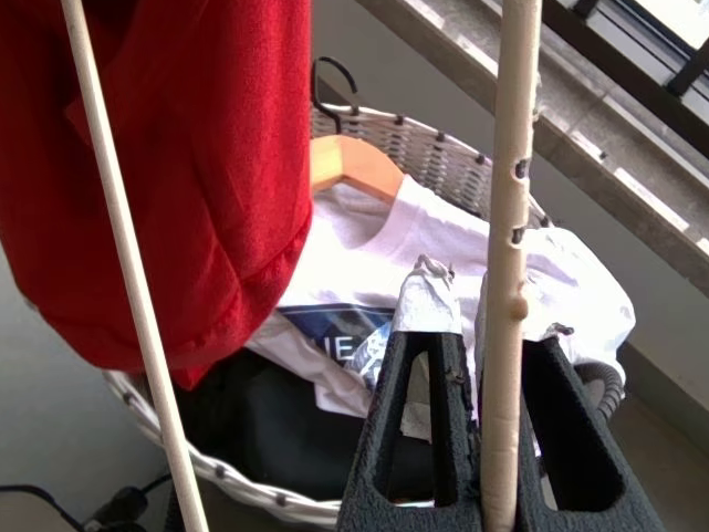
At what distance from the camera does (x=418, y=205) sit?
0.585 m

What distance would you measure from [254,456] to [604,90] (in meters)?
0.570

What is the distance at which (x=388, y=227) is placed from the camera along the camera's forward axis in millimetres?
593

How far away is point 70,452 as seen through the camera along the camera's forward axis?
30.52 inches

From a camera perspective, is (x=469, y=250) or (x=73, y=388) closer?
(x=469, y=250)

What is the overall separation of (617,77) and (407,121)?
27.2cm

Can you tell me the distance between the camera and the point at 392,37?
32.79 inches

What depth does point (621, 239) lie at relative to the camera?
0.781 meters

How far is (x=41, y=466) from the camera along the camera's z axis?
2.505ft

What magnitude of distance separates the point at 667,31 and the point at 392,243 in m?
0.428

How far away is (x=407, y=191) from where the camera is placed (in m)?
0.589

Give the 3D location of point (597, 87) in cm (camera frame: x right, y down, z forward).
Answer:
(27.5, -20.0, 80.3)

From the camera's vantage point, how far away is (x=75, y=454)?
0.776 metres

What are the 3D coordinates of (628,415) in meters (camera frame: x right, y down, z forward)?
(0.370, 0.200, 0.928)

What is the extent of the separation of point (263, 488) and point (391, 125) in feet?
1.094
